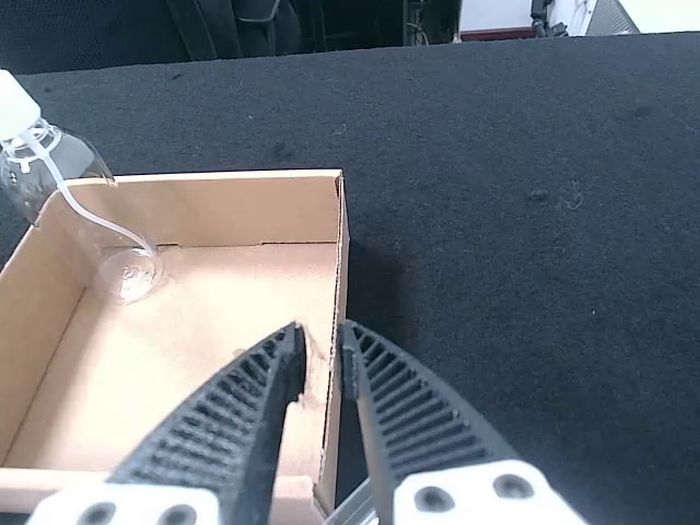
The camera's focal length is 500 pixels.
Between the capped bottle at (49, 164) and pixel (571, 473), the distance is 24.7 cm.
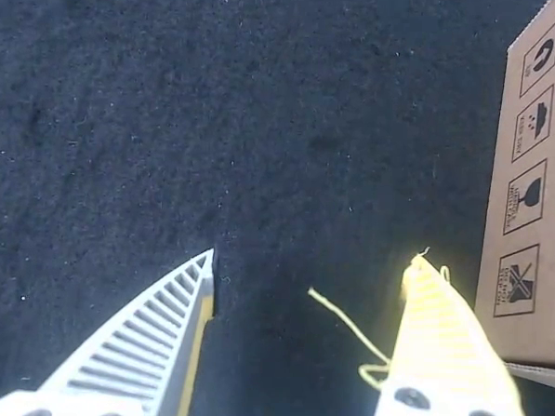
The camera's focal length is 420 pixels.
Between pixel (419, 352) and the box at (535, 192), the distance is 9.3 cm.
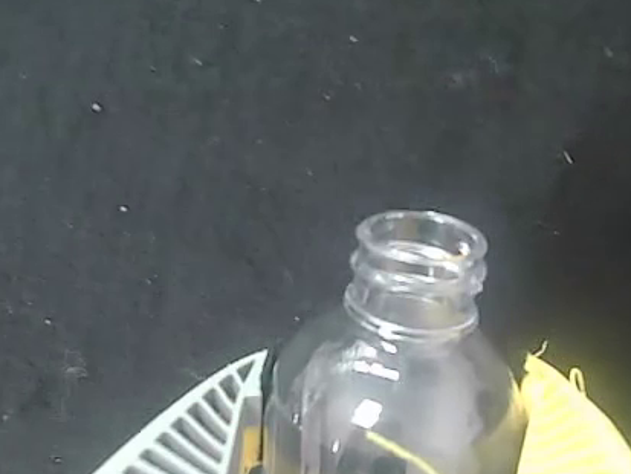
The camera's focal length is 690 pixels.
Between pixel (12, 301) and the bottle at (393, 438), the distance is 17.2 cm.
